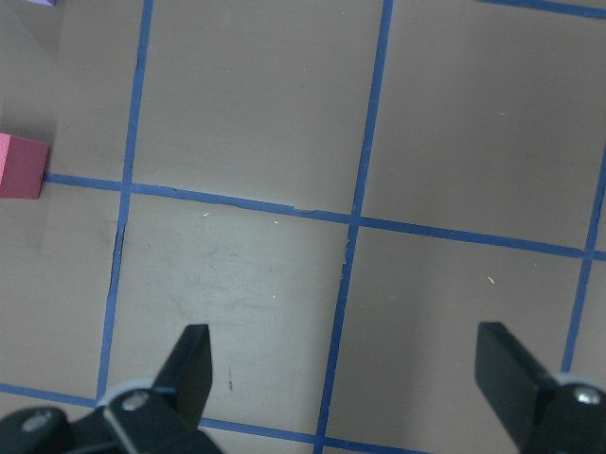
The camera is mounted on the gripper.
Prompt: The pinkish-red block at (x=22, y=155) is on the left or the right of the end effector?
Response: Looks like left.

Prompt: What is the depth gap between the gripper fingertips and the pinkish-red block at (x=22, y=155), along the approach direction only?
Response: 0.273 m in the pointing direction.

